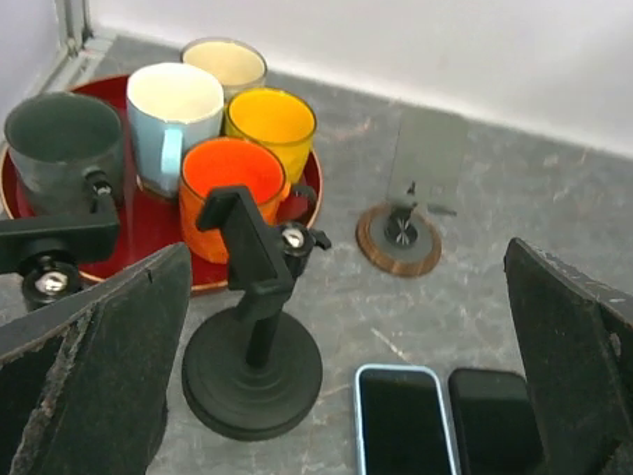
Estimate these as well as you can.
- Suppose a tracker confused the two and placed the black phone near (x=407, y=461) at the blue mug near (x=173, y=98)'s location. In the image, is its error toward the left or right?
= left
- Facing the camera, which way do I nudge the blue mug so it gets nearer the black phone, my left or right?
= left
- If a level laser beam moves downward across the image from its top, which of the black phone or the blue mug does it cross first?
= the blue mug
